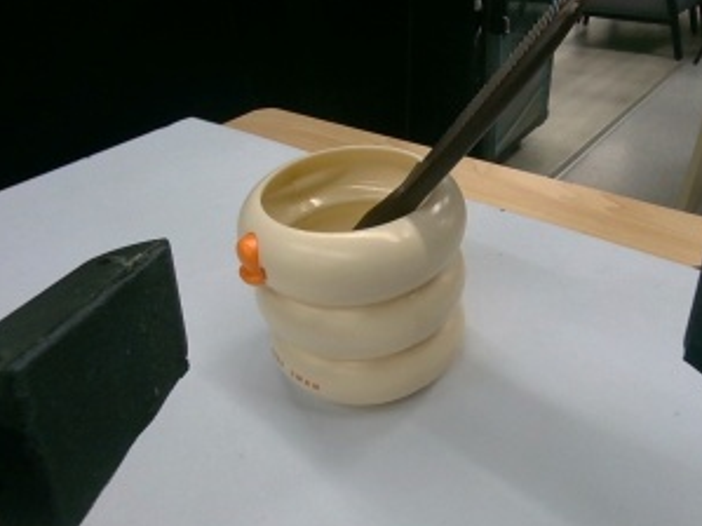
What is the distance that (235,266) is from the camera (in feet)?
1.182

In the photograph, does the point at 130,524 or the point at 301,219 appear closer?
the point at 130,524

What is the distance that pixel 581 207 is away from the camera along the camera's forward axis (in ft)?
1.323

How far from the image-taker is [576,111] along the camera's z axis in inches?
89.09

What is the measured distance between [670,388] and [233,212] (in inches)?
12.85

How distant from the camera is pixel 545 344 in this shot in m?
0.269

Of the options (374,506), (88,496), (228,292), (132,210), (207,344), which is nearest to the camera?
(88,496)

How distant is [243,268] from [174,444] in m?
0.096

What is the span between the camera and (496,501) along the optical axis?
0.673 feet

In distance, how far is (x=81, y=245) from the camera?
40.4cm

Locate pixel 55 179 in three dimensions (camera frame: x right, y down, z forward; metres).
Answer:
(-0.277, -0.079, 0.507)

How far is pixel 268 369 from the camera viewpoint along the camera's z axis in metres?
0.280

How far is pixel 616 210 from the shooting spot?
1.297 feet

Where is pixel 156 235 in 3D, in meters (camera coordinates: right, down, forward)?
(-0.148, -0.021, 0.405)

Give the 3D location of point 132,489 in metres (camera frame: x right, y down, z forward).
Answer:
(-0.096, 0.100, 0.234)

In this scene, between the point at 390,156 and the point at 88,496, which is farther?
the point at 390,156

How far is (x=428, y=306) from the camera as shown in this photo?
22.2cm

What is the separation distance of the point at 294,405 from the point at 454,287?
100 millimetres

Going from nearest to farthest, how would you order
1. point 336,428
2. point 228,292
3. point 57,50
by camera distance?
point 336,428 → point 228,292 → point 57,50

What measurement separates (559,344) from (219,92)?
50.86 inches

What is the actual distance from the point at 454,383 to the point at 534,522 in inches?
3.00

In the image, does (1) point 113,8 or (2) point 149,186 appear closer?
(2) point 149,186

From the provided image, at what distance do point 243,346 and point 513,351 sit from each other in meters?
0.151
